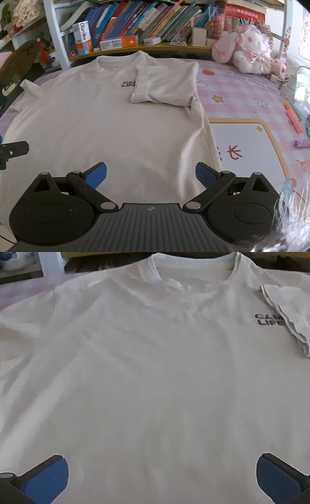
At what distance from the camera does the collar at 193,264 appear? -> About 48.5 centimetres.
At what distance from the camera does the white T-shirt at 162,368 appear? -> About 29.9 centimetres.
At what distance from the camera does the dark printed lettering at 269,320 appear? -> About 36.0 centimetres.
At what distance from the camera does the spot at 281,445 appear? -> About 22.1 centimetres.
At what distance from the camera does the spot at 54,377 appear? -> About 29.6 centimetres.
